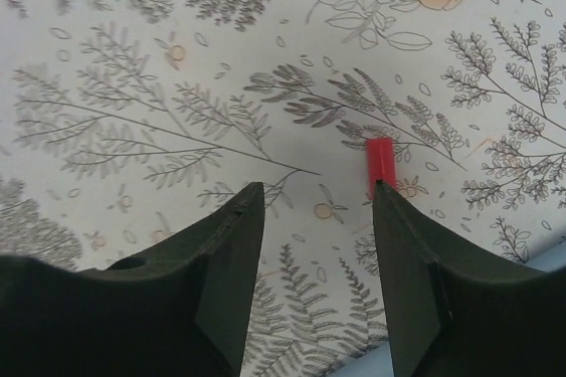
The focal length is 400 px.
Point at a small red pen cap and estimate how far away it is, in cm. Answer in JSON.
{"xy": [380, 158], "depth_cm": 18.6}
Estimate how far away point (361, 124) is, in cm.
19.1
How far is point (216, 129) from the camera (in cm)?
19.9
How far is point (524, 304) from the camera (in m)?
0.044
